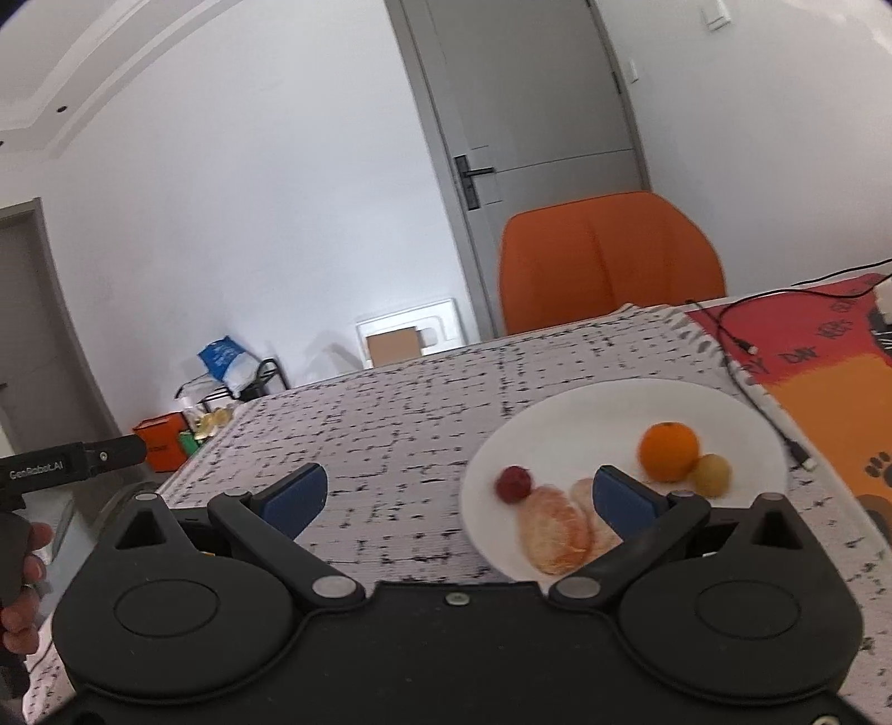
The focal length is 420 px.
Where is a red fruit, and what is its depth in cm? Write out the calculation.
Location: (513, 483)
Endpoints: (503, 501), (525, 469)
Span in pixels = sqrt((525 - 503)**2 + (501 - 469)**2) = 39 px
True span ~ 2.6 cm
Distance = focal length * true span / span in pixels = 420 * 2.6 / 39 = 28.0 cm
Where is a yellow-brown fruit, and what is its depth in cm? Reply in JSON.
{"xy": [709, 474], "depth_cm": 21.3}
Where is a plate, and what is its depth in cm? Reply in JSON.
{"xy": [569, 424], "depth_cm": 30.9}
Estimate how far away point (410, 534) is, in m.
0.276
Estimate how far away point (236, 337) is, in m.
1.943
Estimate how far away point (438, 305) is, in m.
1.791
